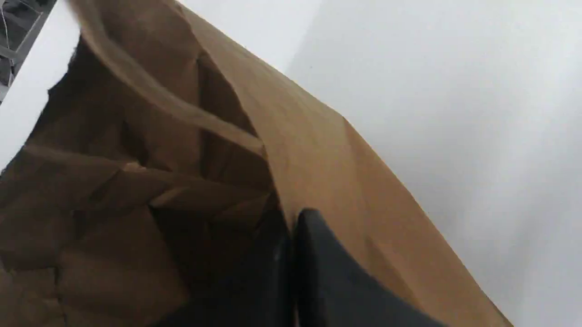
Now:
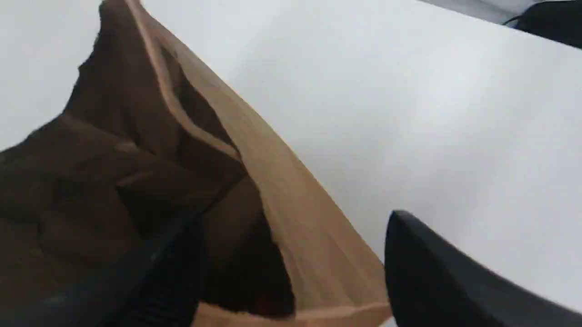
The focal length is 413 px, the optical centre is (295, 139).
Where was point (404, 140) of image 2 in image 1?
[507, 121]
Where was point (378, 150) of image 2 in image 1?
[470, 137]
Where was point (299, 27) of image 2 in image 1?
out of view
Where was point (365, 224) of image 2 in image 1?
[461, 237]
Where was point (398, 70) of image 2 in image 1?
[490, 27]
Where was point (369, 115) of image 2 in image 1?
[456, 92]
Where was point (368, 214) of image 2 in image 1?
[463, 223]
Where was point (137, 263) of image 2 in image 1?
on the gripper
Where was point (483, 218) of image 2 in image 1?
out of view
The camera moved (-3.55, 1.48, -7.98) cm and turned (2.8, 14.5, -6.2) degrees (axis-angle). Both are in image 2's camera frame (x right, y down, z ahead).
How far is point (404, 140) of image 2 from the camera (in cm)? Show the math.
Match in image 1: (507, 121)
Lens distortion: small
With the camera's turn undone = (507, 121) rotated by (-2.8, -14.5, 6.2) degrees = (388, 158)
Shift in y = 158 - 140 = 18 px
Pixels from centre = 158 - 139 = 19 px
Depth = (focal length · move down - pixels from centre · move ahead) / shift = (413 · 1.48 - 19 · (-7.98)) / 18 = (611.24 - (-151.62)) / 18 = 762.86 / 18 = 42.4 cm
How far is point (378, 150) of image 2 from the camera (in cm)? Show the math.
Match in image 1: (470, 137)
Lens distortion: small
With the camera's turn undone = (470, 137) rotated by (-2.8, -14.5, 6.2) degrees = (355, 169)
Shift in x = 355 - 378 = -23 px
Pixels from centre = 355 - 295 = 60 px
Depth = (focal length · move right - pixels from centre · move ahead) / shift = (413 · (-3.55) - 60 · (-7.98)) / (-23) = (-1466.15 - (-478.8)) / (-23) = -987.35 / (-23) = 42.9 cm
